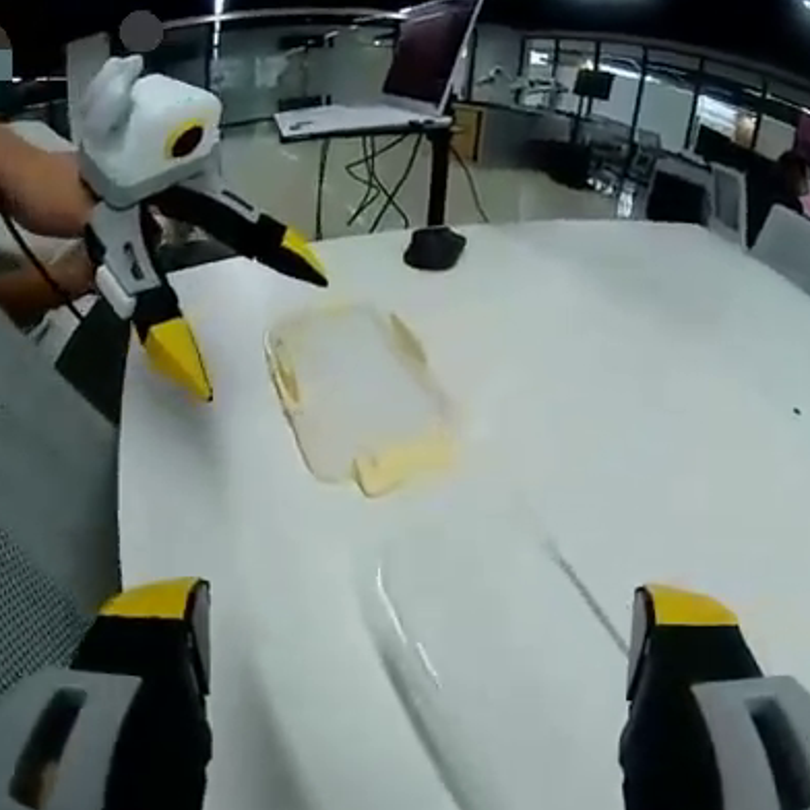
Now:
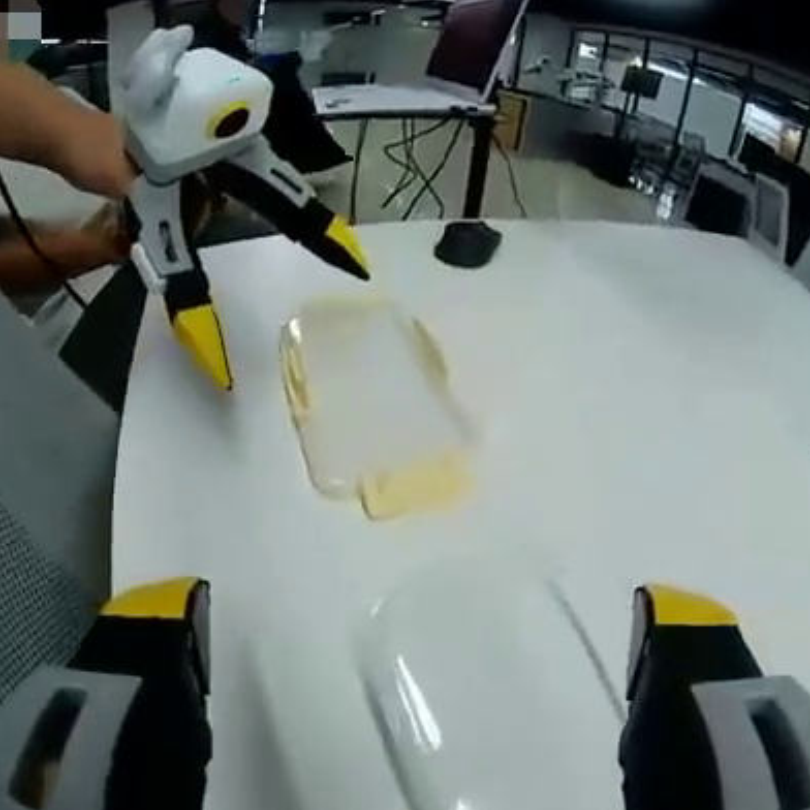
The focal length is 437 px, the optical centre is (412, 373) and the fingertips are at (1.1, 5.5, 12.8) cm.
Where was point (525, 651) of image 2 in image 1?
[527, 606]
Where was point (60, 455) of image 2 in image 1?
[60, 462]
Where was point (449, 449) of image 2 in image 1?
[435, 432]
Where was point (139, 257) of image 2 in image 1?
[105, 278]
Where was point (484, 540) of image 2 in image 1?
[476, 508]
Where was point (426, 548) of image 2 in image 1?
[422, 518]
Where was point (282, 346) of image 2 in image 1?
[267, 346]
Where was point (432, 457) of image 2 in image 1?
[420, 439]
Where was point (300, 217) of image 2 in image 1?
[255, 233]
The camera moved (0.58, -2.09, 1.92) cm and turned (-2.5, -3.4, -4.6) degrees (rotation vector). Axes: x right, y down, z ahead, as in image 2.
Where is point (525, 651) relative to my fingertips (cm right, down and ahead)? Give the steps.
Same point in image 1: (527, 606)
Lens distortion: too large to triangulate
Depth ≈ 17.9 cm
Right of the camera ≈ 5.6 cm
Down from the camera ≈ 13.8 cm
From the fingertips = (right, down, depth) - fingertips = (5.6, 13.8, 17.9) - (1.1, 5.5, 12.8) = (4.5, 8.3, 5.1) cm
Between the fingers? no
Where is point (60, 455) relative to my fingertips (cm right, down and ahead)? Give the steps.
Same point in image 1: (60, 462)
Lens distortion: too large to triangulate
Depth ≈ 20.6 cm
Right of the camera ≈ -22.2 cm
Down from the camera ≈ 5.2 cm
From the fingertips = (right, down, depth) - fingertips = (-22.2, 5.2, 20.6) - (1.1, 5.5, 12.8) = (-23.3, -0.3, 7.8) cm
Between the fingers? no
